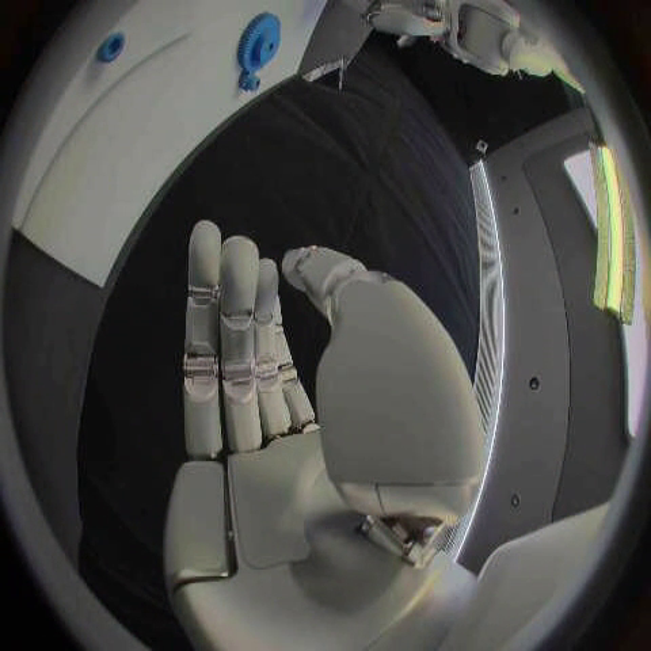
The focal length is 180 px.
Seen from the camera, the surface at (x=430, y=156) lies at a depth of 104.5 cm.
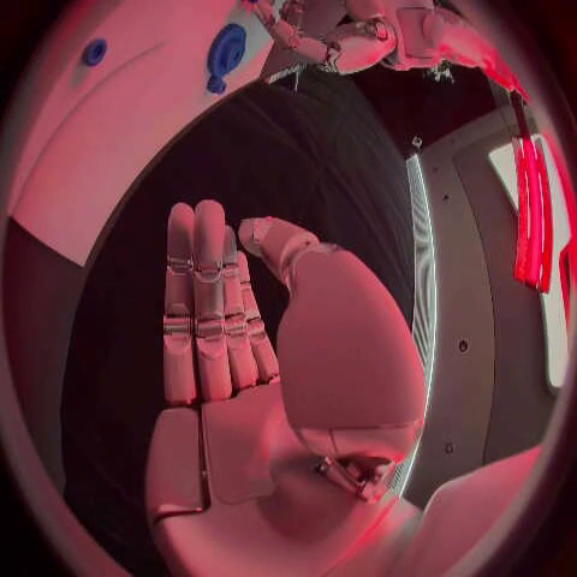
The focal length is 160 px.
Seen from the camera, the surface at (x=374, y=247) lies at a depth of 101.7 cm.
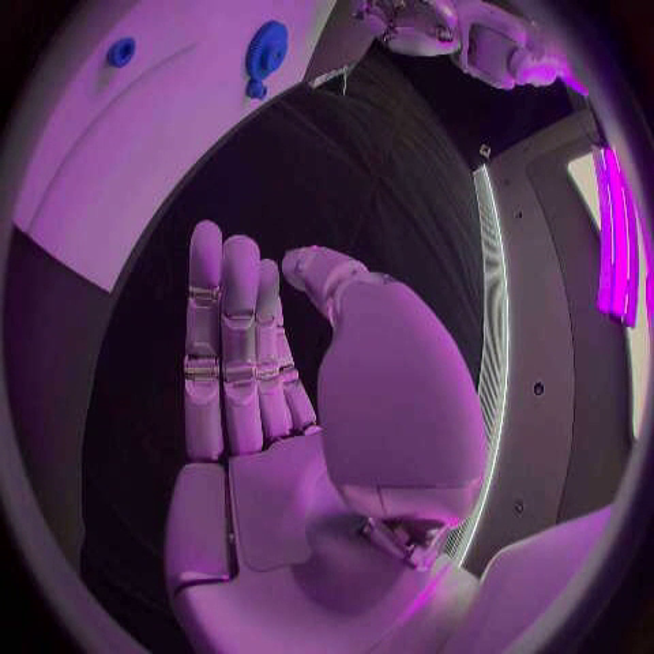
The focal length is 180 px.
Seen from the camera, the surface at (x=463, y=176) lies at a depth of 133.0 cm.
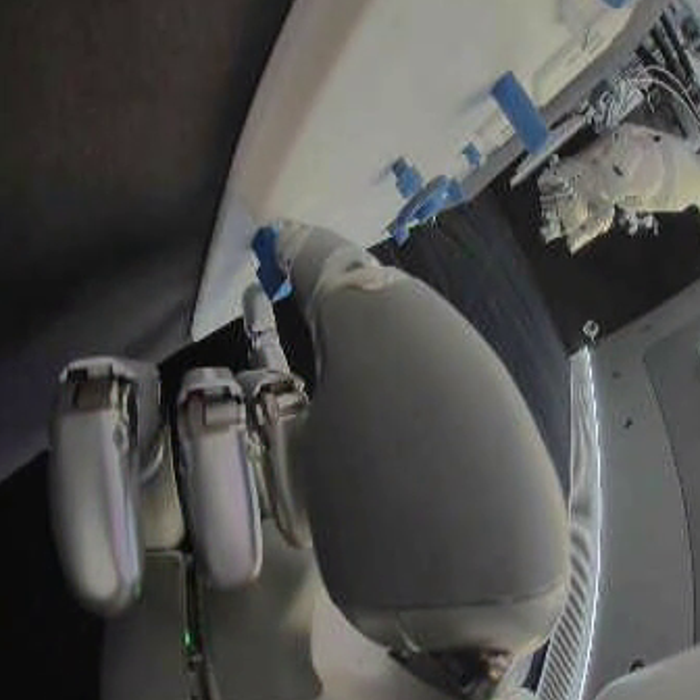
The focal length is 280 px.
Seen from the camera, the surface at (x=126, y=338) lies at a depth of 11.3 cm.
